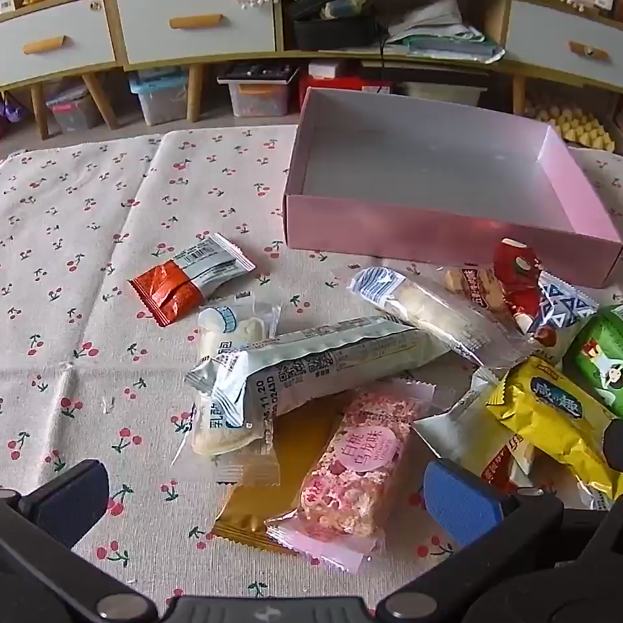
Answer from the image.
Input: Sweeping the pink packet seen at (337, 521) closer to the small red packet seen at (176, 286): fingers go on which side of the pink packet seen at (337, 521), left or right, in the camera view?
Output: right
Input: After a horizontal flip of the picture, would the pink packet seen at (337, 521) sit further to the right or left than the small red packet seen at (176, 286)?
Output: left
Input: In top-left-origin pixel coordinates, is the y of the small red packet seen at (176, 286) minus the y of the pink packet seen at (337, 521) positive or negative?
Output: negative
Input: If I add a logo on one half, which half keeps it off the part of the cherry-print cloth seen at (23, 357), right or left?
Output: right
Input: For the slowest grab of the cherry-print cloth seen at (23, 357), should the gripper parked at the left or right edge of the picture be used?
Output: right
